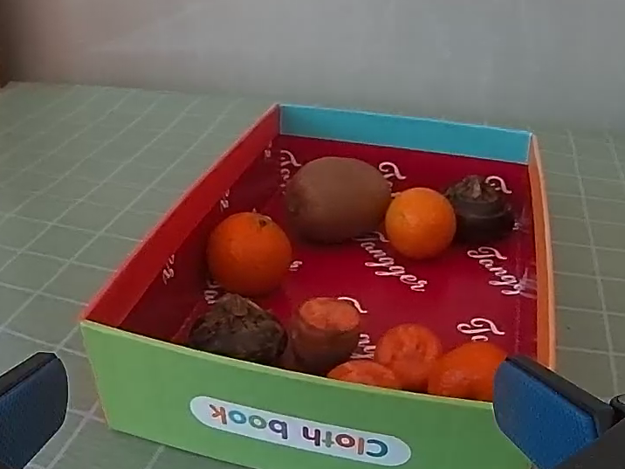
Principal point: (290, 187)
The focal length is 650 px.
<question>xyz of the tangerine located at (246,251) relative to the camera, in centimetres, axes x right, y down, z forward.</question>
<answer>(-1.7, 2.3, 31.0)</answer>
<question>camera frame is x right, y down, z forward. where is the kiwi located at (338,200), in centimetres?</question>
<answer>(3.1, -0.1, 35.2)</answer>
